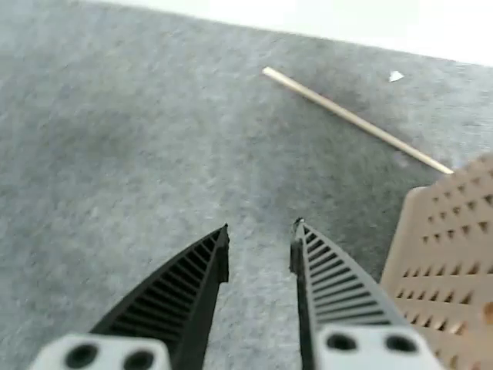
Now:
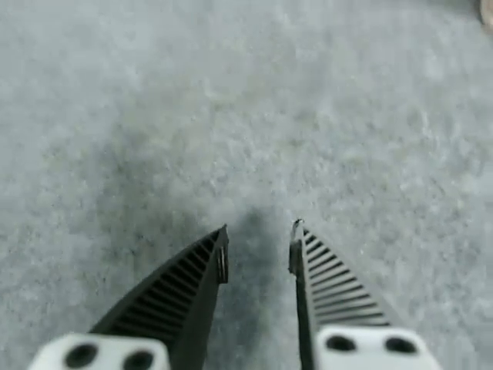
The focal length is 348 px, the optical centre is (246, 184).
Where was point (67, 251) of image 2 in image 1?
out of view
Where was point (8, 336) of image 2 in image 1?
out of view
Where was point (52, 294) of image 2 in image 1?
out of view
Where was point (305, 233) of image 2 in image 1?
on the gripper
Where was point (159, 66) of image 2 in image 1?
hidden
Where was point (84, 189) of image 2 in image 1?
out of view
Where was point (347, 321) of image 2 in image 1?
on the gripper
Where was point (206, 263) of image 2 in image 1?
on the gripper
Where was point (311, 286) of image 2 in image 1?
on the gripper
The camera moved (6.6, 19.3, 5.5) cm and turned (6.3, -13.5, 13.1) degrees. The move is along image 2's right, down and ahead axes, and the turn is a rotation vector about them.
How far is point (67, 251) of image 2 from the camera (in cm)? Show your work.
In image 1: out of view, so can't triangulate
Depth ~ 18.8 cm
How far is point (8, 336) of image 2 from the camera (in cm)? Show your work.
In image 1: out of view, so can't triangulate
Depth ~ 18.0 cm
